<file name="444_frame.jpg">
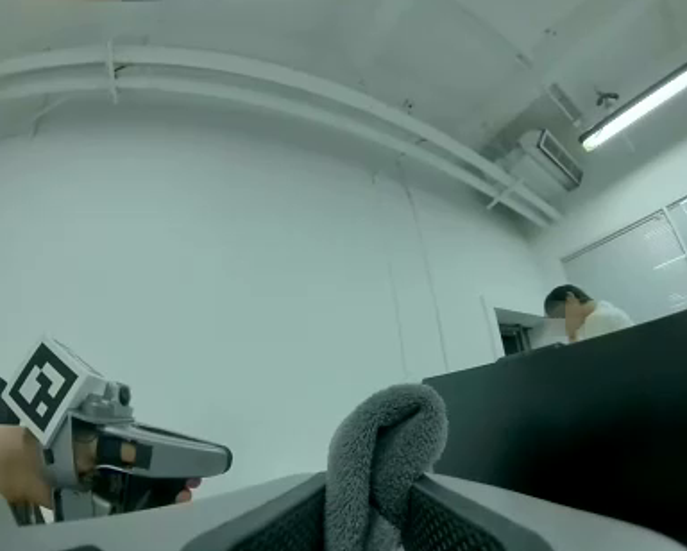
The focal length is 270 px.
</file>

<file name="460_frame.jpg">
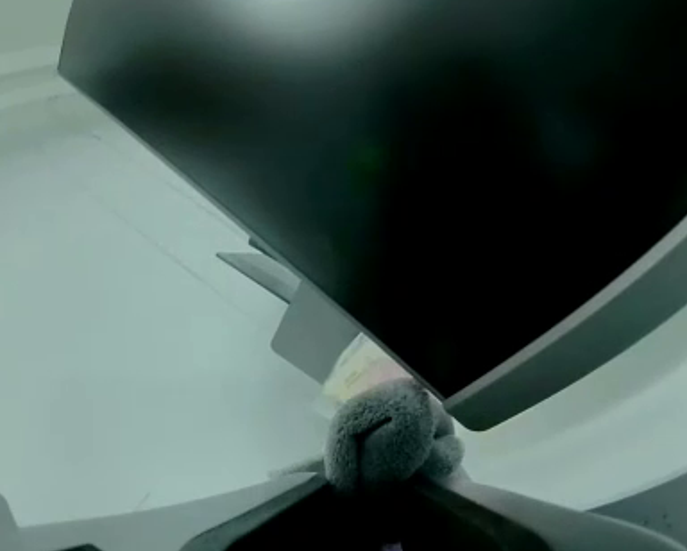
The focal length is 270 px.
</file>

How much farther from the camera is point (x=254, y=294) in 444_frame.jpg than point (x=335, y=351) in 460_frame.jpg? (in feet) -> 2.6 ft.
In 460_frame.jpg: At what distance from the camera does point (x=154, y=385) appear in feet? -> 2.0 ft.
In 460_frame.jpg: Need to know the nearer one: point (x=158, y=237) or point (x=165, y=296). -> Point (x=165, y=296).
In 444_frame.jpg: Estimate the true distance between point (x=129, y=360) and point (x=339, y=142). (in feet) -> 6.4 ft.
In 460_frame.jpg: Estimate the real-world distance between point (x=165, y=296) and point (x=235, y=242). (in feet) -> 1.3 ft.
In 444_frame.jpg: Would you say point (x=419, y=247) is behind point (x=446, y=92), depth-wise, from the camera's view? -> No.
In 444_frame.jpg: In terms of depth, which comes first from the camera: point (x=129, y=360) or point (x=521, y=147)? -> Point (x=129, y=360).
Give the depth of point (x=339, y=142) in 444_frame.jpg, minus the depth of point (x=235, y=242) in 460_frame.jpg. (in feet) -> 3.2 ft.
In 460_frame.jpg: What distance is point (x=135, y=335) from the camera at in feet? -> 2.2 ft.
